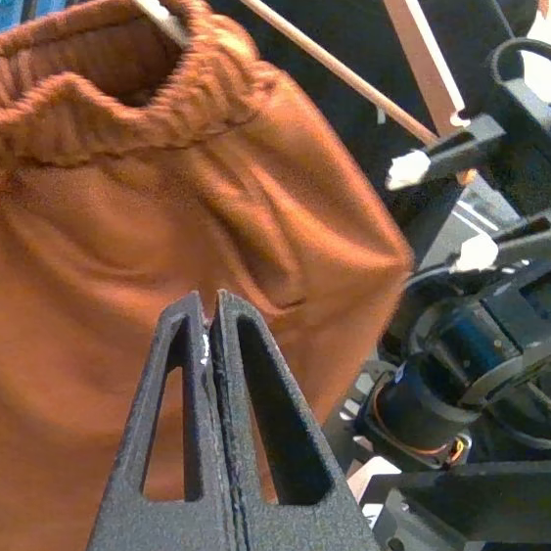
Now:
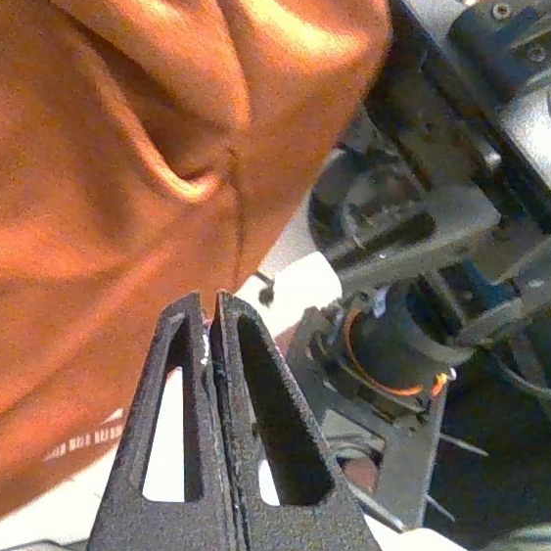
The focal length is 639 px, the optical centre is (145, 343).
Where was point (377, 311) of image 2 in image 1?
[397, 379]
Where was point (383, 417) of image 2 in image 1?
[406, 473]
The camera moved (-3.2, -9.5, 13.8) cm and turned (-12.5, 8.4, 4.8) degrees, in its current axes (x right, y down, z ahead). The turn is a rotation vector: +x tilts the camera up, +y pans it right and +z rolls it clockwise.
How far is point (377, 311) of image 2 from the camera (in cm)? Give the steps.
In image 1: (397, 379)
Lens distortion: small
Without the rotation = (397, 379) rotated by (12.5, -8.4, -4.8) degrees = (293, 223)
Shift in y = 223 − 311 = -88 px
Pixels from centre = 223 − 343 = -120 px
Depth = (focal length × move down − pixels from centre × move ahead) ÷ shift = (639 × (-9.5) − (-120) × 13.8) ÷ (-88) = (-6070.5 − (-1656)) ÷ (-88) = -4414.5 ÷ (-88) = 50.2 cm
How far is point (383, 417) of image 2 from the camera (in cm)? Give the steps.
In image 1: (406, 473)
Lens distortion: small
Without the rotation = (406, 473) rotated by (12.5, -8.4, -4.8) degrees = (302, 312)
Shift in y = 312 − 417 = -105 px
Pixels from centre = 312 − 343 = -31 px
Depth = (focal length × move down − pixels from centre × move ahead) ÷ shift = (639 × (-9.5) − (-31) × 13.8) ÷ (-105) = (-6070.5 − (-427.8)) ÷ (-105) = -5642.7 ÷ (-105) = 53.7 cm
